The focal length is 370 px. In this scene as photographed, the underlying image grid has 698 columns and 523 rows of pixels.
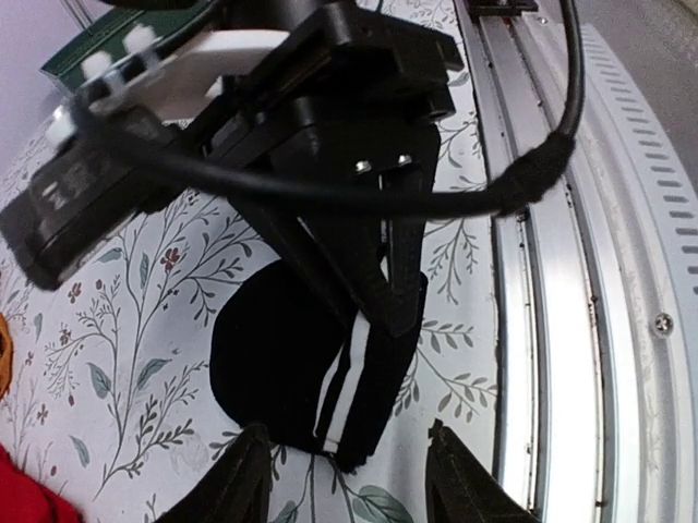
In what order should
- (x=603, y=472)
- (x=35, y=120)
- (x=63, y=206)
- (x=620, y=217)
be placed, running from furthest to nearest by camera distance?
(x=35, y=120) > (x=620, y=217) > (x=603, y=472) > (x=63, y=206)

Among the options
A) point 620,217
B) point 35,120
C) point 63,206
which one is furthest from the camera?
point 35,120

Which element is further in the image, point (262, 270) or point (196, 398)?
point (262, 270)

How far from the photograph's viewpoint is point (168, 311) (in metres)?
0.193

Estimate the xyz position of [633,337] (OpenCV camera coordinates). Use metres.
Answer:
(0.123, 0.034, 0.124)

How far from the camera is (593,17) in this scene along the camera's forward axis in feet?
0.824

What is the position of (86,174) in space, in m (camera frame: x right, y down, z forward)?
(-0.056, -0.018, 0.065)

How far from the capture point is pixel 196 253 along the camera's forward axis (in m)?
0.210

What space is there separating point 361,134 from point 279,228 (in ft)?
0.141

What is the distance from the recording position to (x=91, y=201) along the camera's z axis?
0.066 meters

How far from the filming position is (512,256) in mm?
160

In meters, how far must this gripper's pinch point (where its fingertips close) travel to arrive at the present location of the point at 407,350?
0.058

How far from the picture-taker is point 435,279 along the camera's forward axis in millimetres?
164

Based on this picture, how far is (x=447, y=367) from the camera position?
0.468 ft

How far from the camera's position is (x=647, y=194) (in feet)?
0.502

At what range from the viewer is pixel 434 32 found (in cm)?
10.1

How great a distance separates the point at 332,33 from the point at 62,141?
2.64 inches

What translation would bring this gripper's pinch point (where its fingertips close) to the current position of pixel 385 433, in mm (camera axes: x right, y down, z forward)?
(15, 18, 41)

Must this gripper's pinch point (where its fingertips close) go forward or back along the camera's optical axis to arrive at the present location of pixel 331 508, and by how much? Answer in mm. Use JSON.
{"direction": "forward", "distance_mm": 30}

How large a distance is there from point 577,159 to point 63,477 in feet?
1.162

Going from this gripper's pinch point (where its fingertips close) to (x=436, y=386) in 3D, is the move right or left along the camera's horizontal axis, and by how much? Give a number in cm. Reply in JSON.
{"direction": "right", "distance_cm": 3.6}

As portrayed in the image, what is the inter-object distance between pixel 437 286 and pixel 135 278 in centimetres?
18.3

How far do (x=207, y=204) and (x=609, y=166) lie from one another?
0.246 m

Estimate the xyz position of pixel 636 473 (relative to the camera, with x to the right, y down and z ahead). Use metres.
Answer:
(0.113, 0.084, 0.096)

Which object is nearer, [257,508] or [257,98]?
[257,508]

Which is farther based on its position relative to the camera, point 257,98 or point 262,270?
point 262,270

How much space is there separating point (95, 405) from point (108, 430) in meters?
0.020
